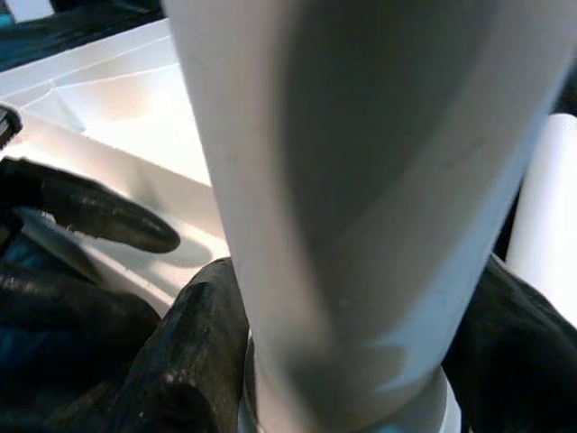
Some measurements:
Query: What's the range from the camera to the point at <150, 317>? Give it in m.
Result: about 0.127 meters
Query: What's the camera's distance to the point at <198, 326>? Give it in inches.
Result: about 2.5 inches
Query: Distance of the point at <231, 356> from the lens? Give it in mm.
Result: about 66 millimeters
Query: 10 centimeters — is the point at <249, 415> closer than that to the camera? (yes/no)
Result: yes
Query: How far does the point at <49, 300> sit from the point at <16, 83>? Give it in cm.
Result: about 22.9 centimeters
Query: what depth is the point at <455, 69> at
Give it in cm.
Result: about 4.1 centimeters
